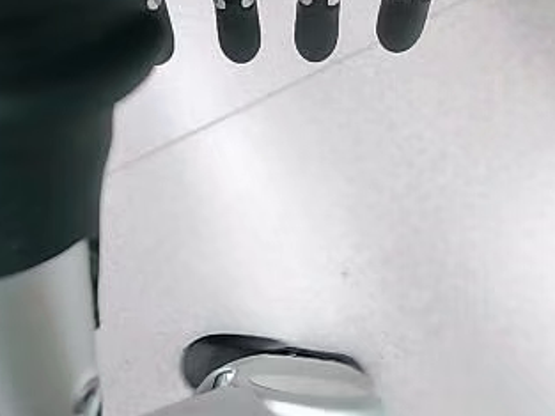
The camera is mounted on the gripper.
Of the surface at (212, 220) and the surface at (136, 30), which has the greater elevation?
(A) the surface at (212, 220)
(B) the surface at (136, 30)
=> B
